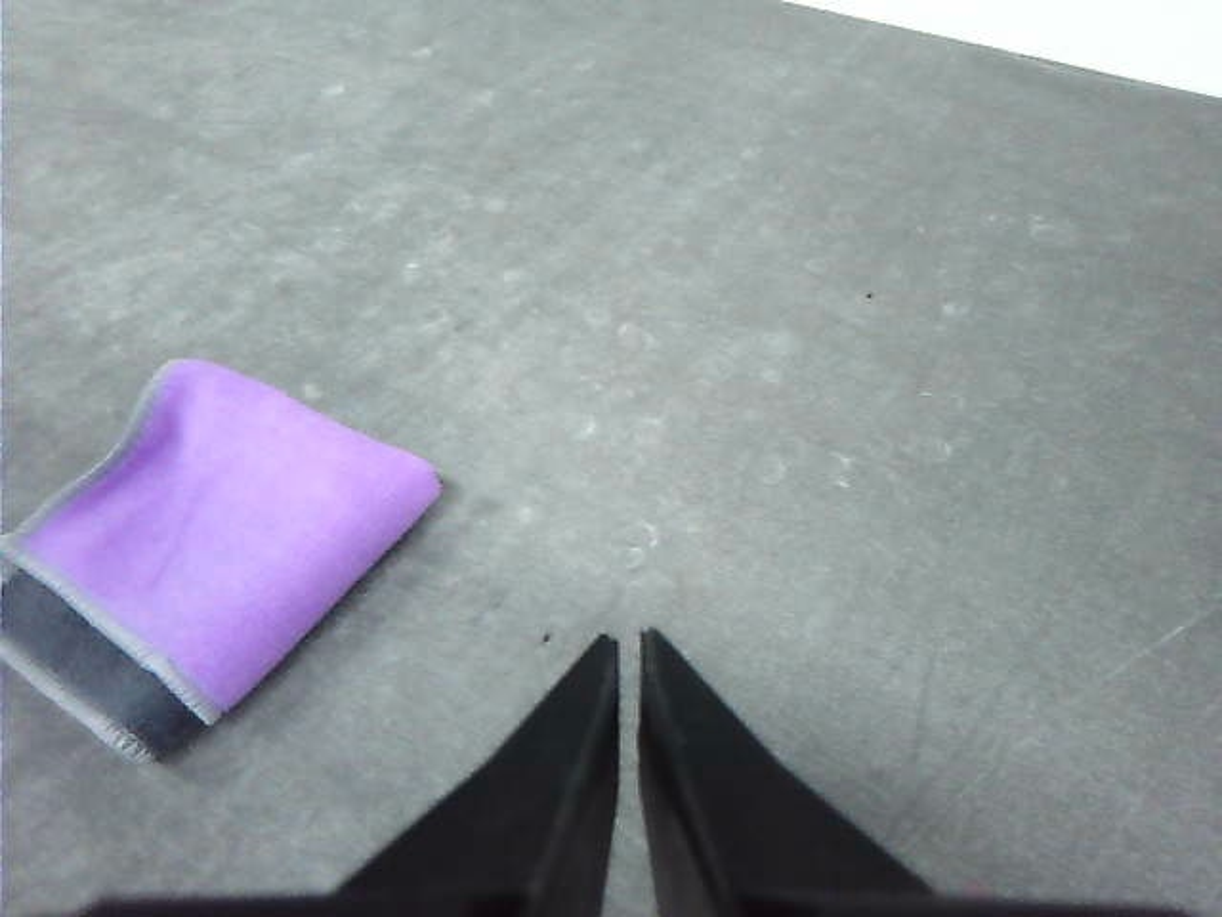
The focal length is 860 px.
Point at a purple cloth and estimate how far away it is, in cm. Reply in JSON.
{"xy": [239, 507], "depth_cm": 32.5}
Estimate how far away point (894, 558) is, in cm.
33.4
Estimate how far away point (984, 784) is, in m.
0.278
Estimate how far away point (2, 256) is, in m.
0.477
